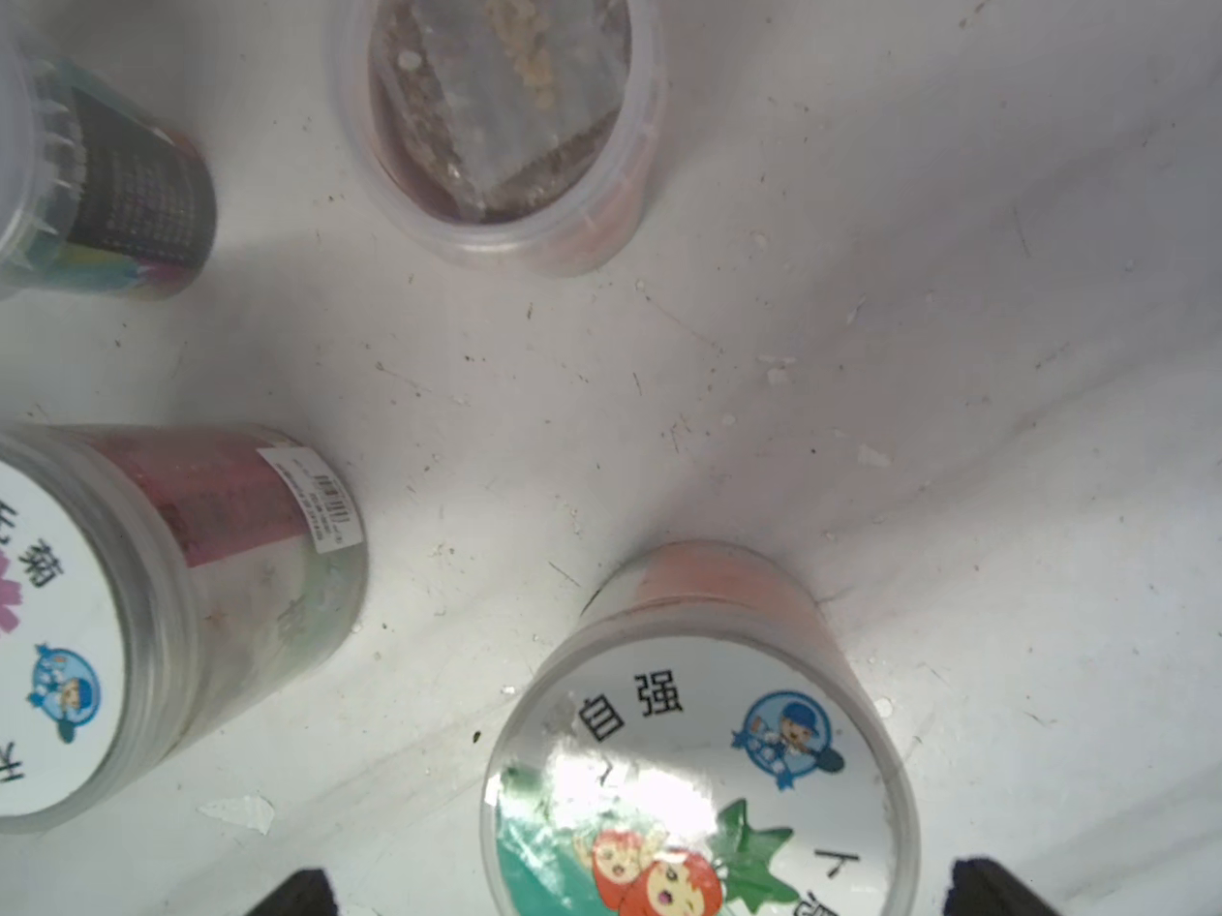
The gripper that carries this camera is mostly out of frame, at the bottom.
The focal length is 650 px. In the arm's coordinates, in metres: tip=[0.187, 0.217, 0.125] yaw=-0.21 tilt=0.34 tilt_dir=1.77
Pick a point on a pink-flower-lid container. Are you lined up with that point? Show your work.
Pink-flower-lid container: at (64, 593)
Going straight down, the gripper lands at: (663, 791)
Offset right in the image ≈ -0.122 m
Offset up in the image ≈ 0.031 m
Image right, in the arm's axes = (cos(yaw), sin(yaw)) = (cos(-0.21), sin(-0.21)) = (0.978, -0.208)
Image up, in the arm's axes = (-sin(yaw), cos(yaw)) = (0.208, 0.978)
Move = offset right × image right + offset up × image up = -0.122 × (0.978, -0.208) + 0.031 × (0.208, 0.978) = (-0.113, 0.056) m
Target = tip + move = (0.187, 0.217) + (-0.113, 0.056) = (0.074, 0.273) m
Distance to move = √((-0.113)² + 0.056²) = 0.126 m
Lined up (within 0.02 m)? 0.126 ≥ 0.02, so no
